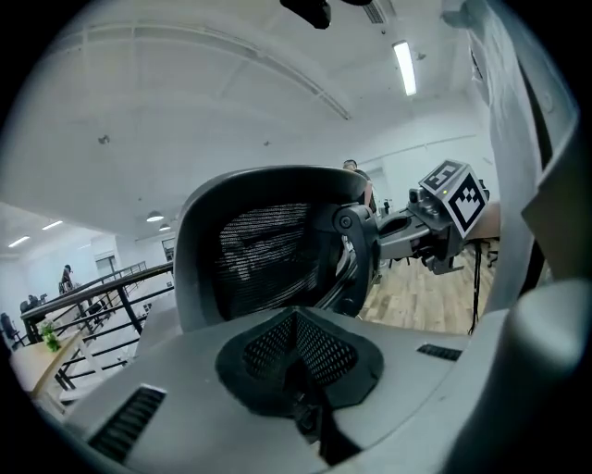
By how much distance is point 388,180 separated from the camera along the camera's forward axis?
268.9 cm

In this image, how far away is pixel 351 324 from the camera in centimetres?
7.3

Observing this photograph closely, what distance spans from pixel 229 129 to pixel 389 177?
146.91 inches

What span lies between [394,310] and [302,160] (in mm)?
4037

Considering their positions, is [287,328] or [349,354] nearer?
[349,354]

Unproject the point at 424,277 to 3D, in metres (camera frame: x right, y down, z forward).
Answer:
(1.783, 0.565, 1.498)

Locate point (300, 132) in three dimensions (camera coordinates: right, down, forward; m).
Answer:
(0.111, -2.818, 3.266)

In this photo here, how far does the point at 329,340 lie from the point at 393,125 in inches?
151.79

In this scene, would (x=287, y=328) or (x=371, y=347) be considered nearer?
(x=371, y=347)

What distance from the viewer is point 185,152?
252.2 cm

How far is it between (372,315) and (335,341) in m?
1.597

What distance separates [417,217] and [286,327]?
0.713 feet

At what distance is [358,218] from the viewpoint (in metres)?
0.131

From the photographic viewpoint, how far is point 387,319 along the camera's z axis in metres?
1.105

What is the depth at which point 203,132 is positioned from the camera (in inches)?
88.62

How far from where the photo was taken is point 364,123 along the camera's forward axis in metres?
2.514

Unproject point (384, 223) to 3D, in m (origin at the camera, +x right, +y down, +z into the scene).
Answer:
(0.150, -0.022, 0.214)

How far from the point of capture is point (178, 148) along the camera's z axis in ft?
7.623

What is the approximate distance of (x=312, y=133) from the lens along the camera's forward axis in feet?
10.884

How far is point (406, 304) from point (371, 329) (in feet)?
5.770

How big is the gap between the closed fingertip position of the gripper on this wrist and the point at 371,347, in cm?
6.4

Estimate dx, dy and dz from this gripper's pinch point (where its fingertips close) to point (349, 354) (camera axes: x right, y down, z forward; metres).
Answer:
(0.019, 0.007, -0.054)
